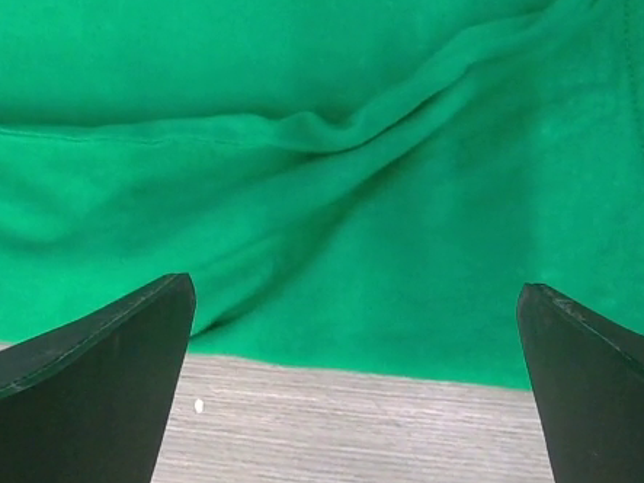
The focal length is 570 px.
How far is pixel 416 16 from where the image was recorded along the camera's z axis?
0.199 meters

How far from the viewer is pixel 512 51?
0.626ft

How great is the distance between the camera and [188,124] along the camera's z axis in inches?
9.05

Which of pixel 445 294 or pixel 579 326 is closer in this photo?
pixel 579 326

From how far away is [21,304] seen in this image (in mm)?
267

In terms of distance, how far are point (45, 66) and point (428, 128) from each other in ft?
0.529

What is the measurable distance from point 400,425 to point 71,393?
0.524 ft

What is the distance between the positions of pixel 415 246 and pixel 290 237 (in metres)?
0.049

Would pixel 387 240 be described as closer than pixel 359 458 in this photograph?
Yes

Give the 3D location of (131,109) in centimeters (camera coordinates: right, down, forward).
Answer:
(-7.7, -5.4, 23.6)

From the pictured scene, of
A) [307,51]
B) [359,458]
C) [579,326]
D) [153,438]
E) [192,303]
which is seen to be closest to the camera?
[579,326]

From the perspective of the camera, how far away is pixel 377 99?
20.7 centimetres

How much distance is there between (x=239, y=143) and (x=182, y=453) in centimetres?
14.0

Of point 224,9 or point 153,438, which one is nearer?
point 153,438

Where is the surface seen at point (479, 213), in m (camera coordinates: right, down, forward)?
(0.057, -0.010, 0.204)

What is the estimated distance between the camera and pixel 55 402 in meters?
0.089

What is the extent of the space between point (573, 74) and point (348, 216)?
9.4cm

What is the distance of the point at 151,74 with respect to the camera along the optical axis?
0.758 feet

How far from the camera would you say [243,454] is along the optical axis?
9.89 inches

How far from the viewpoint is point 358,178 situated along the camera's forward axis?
214 mm

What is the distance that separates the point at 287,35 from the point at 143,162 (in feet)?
0.259

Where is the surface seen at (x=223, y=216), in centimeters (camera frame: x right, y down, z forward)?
(-3.9, -1.0, 23.2)

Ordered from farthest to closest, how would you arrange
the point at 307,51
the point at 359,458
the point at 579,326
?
the point at 359,458, the point at 307,51, the point at 579,326
